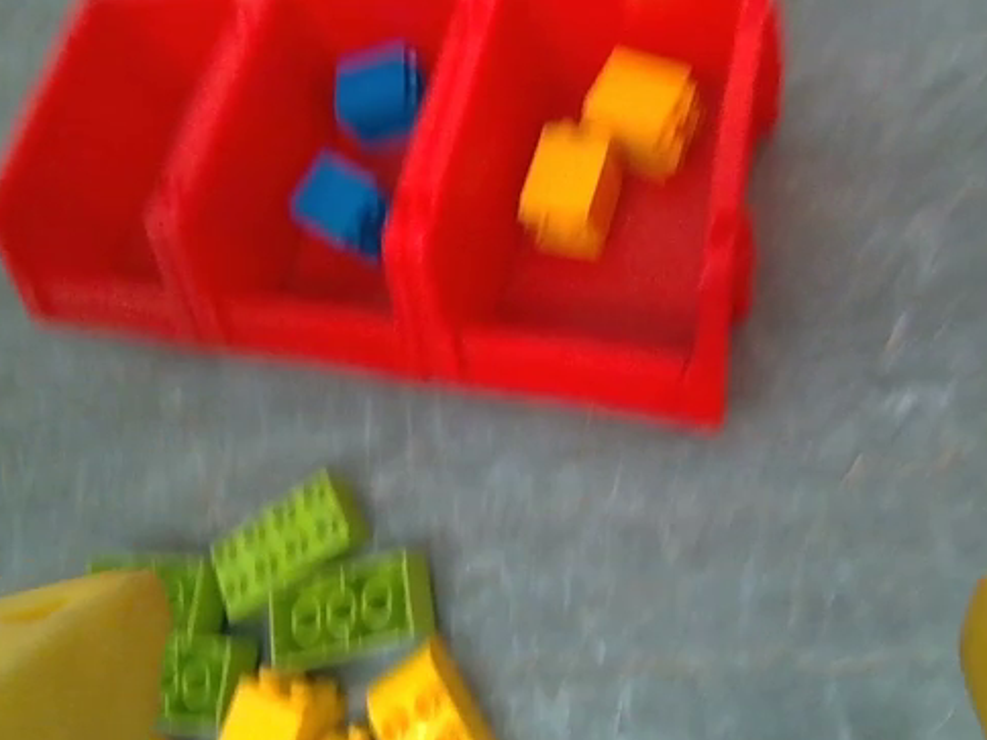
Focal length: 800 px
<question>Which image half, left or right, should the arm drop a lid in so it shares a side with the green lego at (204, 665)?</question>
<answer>left</answer>
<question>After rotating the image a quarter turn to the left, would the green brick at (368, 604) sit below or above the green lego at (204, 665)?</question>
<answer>above</answer>
